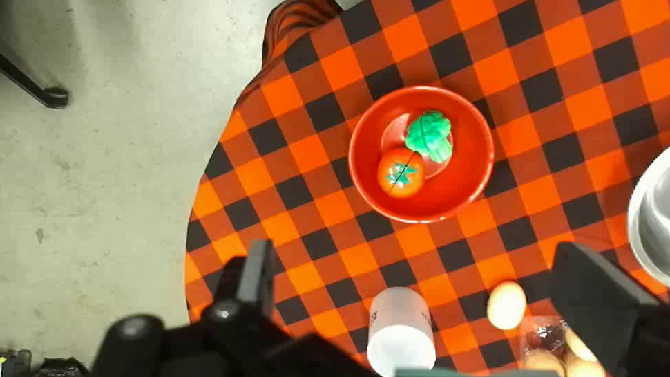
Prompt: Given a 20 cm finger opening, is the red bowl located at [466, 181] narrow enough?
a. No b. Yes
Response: b. Yes

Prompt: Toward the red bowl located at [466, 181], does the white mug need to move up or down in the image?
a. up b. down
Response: a. up

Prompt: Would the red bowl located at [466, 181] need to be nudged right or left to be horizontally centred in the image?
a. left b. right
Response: a. left

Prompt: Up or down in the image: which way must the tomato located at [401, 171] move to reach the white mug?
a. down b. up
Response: a. down

